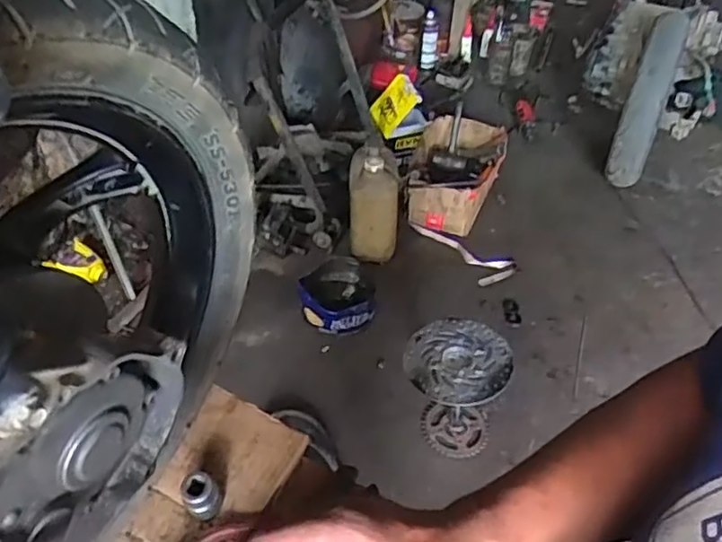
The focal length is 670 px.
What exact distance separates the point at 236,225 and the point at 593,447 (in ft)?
1.00

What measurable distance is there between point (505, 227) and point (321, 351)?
678 mm

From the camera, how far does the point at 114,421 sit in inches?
15.17

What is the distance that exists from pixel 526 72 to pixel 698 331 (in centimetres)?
122.0

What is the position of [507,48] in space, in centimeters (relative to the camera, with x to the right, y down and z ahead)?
(52.4, -79.7, 239.5)

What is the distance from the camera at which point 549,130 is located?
89.96 inches

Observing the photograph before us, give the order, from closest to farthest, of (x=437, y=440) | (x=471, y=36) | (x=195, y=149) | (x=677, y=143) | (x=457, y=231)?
(x=195, y=149) → (x=437, y=440) → (x=457, y=231) → (x=677, y=143) → (x=471, y=36)

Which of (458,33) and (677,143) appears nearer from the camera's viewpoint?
(677,143)

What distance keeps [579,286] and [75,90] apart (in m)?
1.64

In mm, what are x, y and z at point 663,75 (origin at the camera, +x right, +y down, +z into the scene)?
(821, -531, 1822)

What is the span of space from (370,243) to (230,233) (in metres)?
1.22

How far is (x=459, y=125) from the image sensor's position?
199.4cm

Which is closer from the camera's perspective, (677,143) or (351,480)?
(351,480)

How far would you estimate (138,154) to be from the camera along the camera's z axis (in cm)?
43.7

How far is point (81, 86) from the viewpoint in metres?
0.34

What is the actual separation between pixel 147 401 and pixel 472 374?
0.92 meters

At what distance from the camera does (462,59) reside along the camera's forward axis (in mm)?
2488

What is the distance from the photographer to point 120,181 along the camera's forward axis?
458mm

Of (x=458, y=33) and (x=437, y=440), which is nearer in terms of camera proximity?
(x=437, y=440)

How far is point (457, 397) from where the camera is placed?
1238mm

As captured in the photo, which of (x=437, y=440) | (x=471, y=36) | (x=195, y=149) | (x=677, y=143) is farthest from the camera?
(x=471, y=36)

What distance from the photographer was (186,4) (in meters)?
1.47

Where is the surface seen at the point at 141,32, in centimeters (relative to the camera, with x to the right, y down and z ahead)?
(-11.3, -12.3, 34.6)
